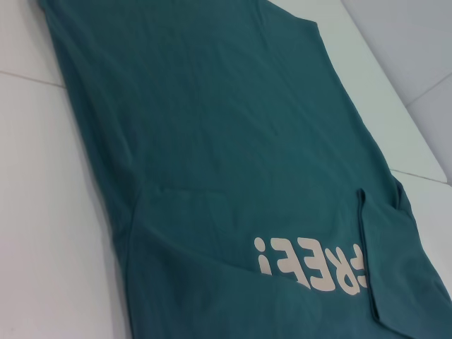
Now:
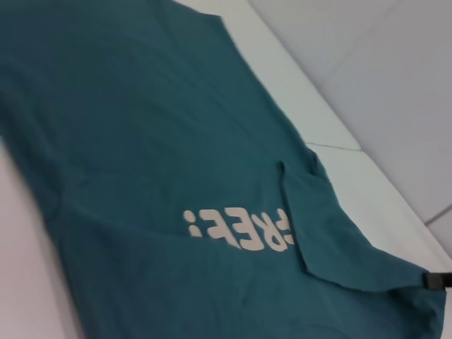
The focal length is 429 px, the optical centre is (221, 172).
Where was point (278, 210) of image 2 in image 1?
[354, 245]
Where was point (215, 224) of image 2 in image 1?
[285, 256]
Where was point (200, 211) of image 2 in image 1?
[272, 239]
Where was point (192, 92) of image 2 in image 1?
[276, 104]
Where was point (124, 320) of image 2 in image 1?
out of view
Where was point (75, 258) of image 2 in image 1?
[140, 285]
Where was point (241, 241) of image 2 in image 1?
[312, 278]
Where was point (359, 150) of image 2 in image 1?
[445, 182]
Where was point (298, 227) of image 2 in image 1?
[373, 268]
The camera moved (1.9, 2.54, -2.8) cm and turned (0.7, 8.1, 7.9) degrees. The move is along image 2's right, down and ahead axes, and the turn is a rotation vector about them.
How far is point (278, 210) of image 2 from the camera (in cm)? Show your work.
Match in image 1: (354, 245)
Lens distortion: small
With the camera's turn undone = (354, 245) rotated by (-0.7, -8.1, -7.9) degrees = (299, 234)
Parallax in y = 234 - 210 = 24 px
Pixels from centre = 234 - 172 = 62 px
Depth = (focal length * move down - pixels from centre * move ahead) / parallax = (429 * 2.54 - 62 * (-2.8)) / 24 = (1089.66 - (-173.6)) / 24 = 1263.26 / 24 = 52.6 cm
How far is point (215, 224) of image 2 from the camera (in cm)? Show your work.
Match in image 1: (285, 256)
Lens distortion: small
With the camera's turn undone = (285, 256) rotated by (-0.7, -8.1, -7.9) degrees = (235, 255)
Parallax in y = 255 - 224 = 31 px
Pixels from centre = 255 - 172 = 83 px
Depth = (focal length * move down - pixels from centre * move ahead) / parallax = (429 * 2.54 - 83 * (-2.8)) / 31 = (1089.66 - (-232.4)) / 31 = 1322.06 / 31 = 42.6 cm
